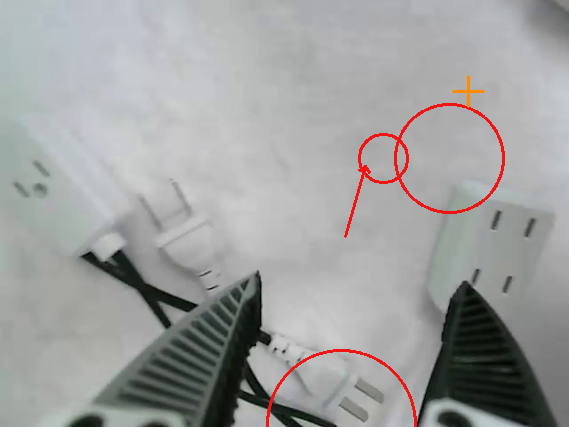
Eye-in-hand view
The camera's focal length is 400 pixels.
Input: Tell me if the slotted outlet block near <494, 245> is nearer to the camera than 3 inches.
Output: Nope
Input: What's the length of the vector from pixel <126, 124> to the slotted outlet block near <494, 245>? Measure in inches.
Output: 5.6 inches
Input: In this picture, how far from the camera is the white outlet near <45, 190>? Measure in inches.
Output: 5.9 inches
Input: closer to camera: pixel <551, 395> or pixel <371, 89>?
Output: Pixel <371, 89>
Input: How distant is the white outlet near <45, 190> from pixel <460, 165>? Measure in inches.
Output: 5.9 inches
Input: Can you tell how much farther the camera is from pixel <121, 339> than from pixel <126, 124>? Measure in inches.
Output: 1.3 inches
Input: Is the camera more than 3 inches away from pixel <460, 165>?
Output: Yep
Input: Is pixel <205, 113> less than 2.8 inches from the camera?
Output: Nope
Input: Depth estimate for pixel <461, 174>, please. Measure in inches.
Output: 5.7 inches
